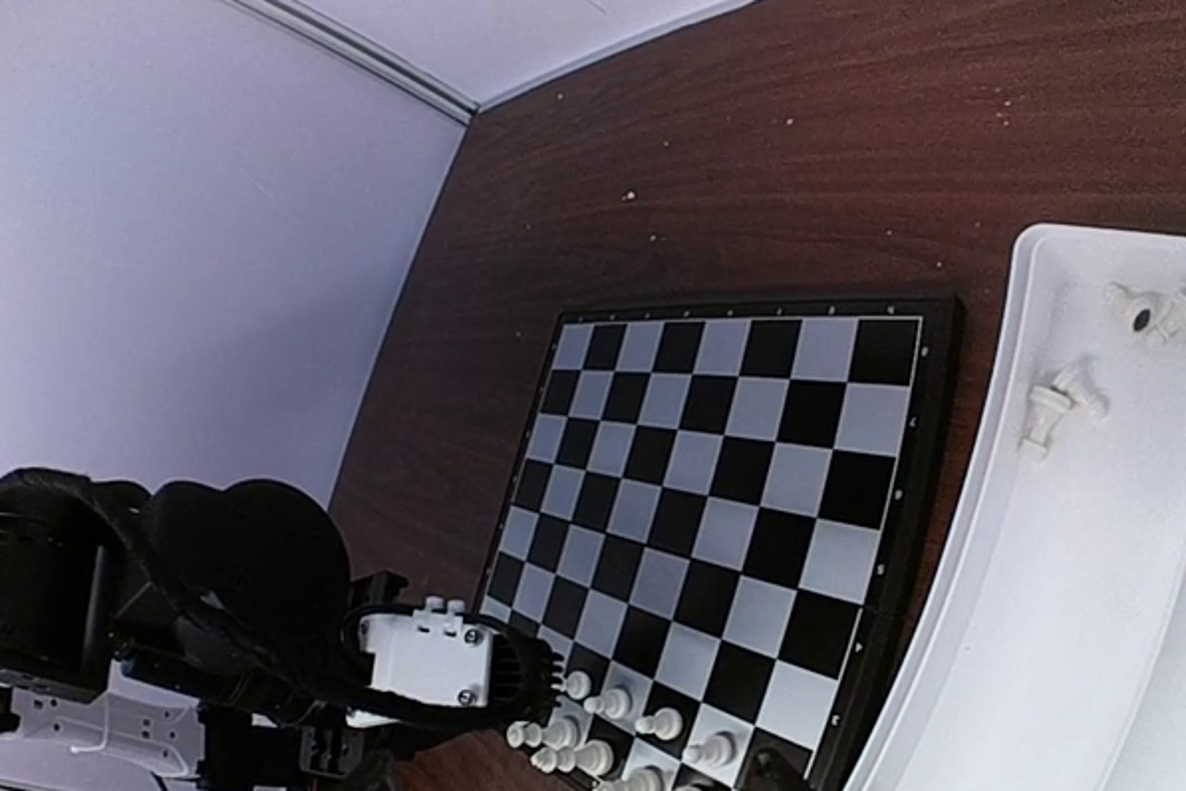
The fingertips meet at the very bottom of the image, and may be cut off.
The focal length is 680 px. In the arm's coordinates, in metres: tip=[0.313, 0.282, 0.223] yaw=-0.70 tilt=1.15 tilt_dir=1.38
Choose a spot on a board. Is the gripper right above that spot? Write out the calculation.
Board: at (712, 531)
Where the gripper would land: (959, 735)
Error right in the image ~ -0.099 m
Error up in the image ~ 0.114 m
Image right, in the arm's axes = (cos(yaw), sin(yaw)) = (cos(-0.70), sin(-0.70)) = (0.765, -0.644)
Image up, in the arm's axes = (-sin(yaw), cos(yaw)) = (0.644, 0.765)
Move = error right * image right + error up * image up = -0.099 * (0.765, -0.644) + 0.114 * (0.644, 0.765) = (-0.002, 0.151) m
Target = tip + move = (0.313, 0.282) + (-0.002, 0.151) = (0.311, 0.433) m
Length of the move = sqrt((-0.002)**2 + 0.151**2) = 0.151 m
Lined up (within 0.02 m)? 0.151 >= 0.02, so no
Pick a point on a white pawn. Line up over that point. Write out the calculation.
White pawn: at (666, 722)
Where the gripper would land: (959, 735)
Error right in the image ~ -0.134 m
Error up in the image ~ 0.026 m
Image right, in the arm's axes = (cos(yaw), sin(yaw)) = (cos(-0.70), sin(-0.70)) = (0.765, -0.644)
Image up, in the arm's axes = (-sin(yaw), cos(yaw)) = (0.644, 0.765)
Move = error right * image right + error up * image up = -0.134 * (0.765, -0.644) + 0.026 * (0.644, 0.765) = (-0.086, 0.106) m
Target = tip + move = (0.313, 0.282) + (-0.086, 0.106) = (0.227, 0.388) m
Length of the move = sqrt((-0.086)**2 + 0.106**2) = 0.136 m
Lined up to begin with (within 0.02 m)? 0.136 >= 0.02, so no
